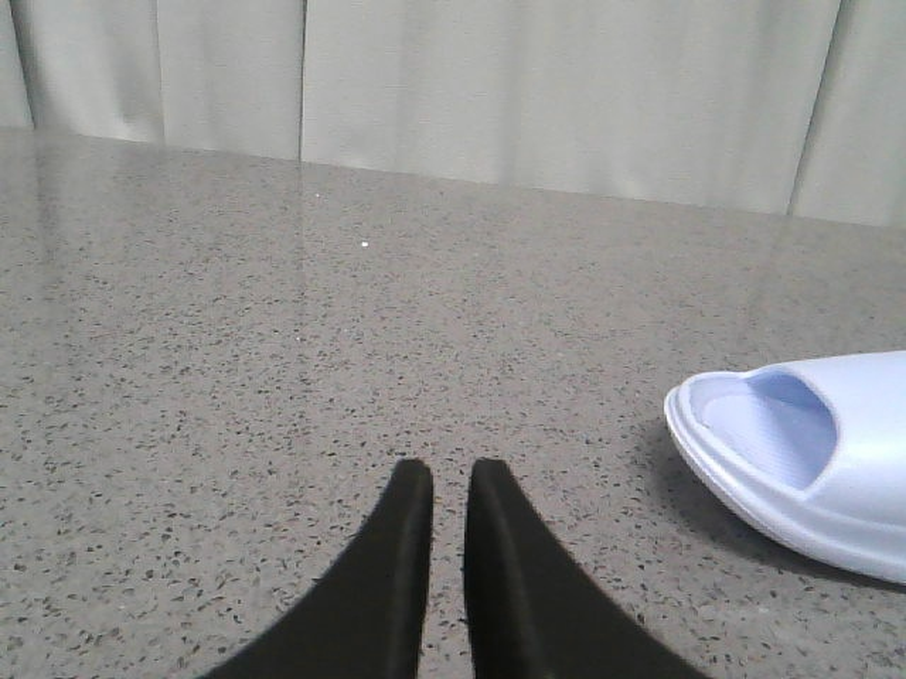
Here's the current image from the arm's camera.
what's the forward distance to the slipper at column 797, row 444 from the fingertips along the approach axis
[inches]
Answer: 4.5
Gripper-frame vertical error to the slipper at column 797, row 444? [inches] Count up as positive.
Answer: -2.2
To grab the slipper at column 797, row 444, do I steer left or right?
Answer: right
